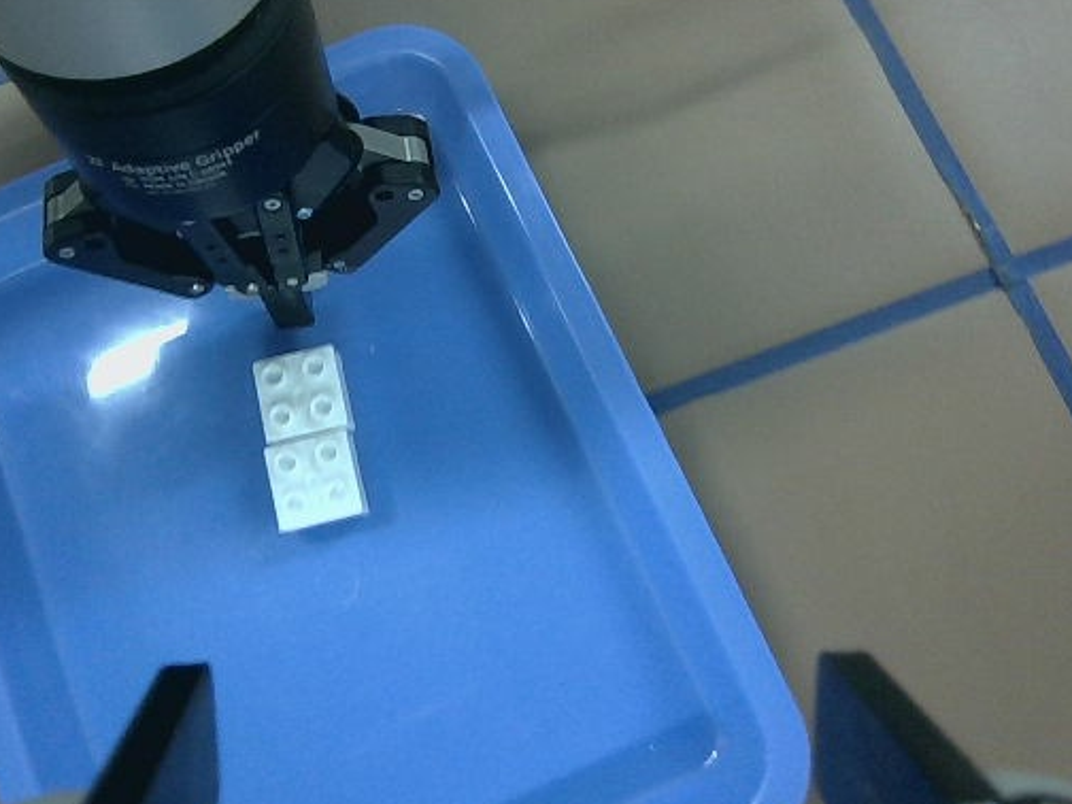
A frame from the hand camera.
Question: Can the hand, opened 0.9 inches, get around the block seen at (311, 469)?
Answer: No

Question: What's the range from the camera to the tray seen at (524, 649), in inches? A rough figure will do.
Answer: Approx. 15 inches

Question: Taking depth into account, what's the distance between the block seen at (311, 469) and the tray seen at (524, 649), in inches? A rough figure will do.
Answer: Approx. 4 inches

